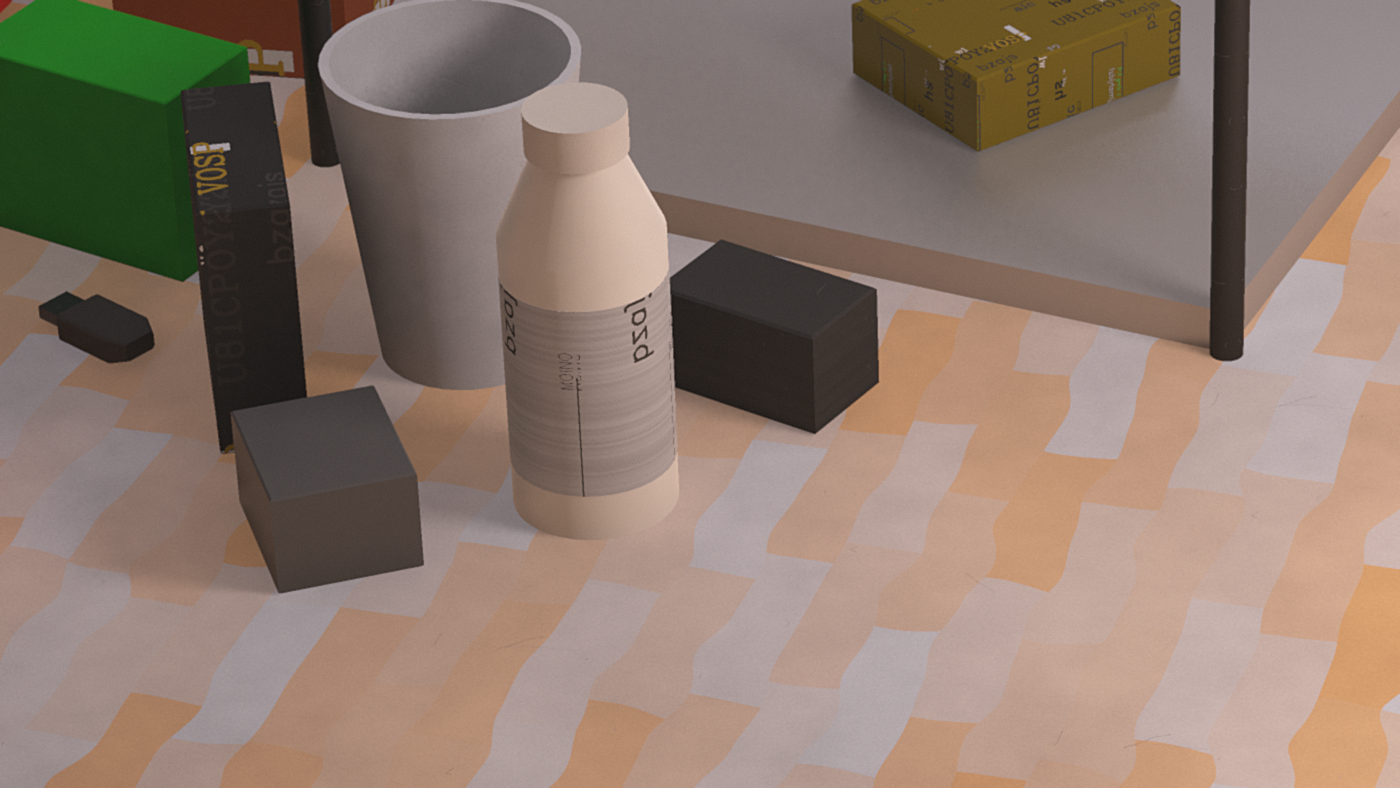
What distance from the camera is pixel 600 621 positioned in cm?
150.2

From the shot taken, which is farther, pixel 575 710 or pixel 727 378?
pixel 727 378

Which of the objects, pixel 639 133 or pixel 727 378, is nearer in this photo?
pixel 727 378

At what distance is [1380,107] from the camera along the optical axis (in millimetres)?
1712

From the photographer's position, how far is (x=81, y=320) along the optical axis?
1.636 m

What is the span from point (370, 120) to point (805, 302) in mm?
140

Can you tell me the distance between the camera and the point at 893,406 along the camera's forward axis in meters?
1.595

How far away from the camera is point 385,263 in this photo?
5.224 feet

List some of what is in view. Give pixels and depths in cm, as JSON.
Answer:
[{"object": "cup", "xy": [438, 167], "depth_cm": 156.0}, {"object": "box", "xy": [1012, 58], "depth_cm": 169.3}]

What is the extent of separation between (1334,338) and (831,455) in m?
0.165

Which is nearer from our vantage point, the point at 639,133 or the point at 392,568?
the point at 392,568

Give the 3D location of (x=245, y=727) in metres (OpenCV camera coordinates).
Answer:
(-0.125, 0.092, 1.464)

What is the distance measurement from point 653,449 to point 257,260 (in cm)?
13.0

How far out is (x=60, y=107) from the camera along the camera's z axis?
1.666 metres

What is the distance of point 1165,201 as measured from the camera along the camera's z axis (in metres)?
1.665

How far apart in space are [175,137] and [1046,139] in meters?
0.279

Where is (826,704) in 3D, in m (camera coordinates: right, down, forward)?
(0.035, 0.086, 1.463)

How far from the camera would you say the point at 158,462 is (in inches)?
62.32
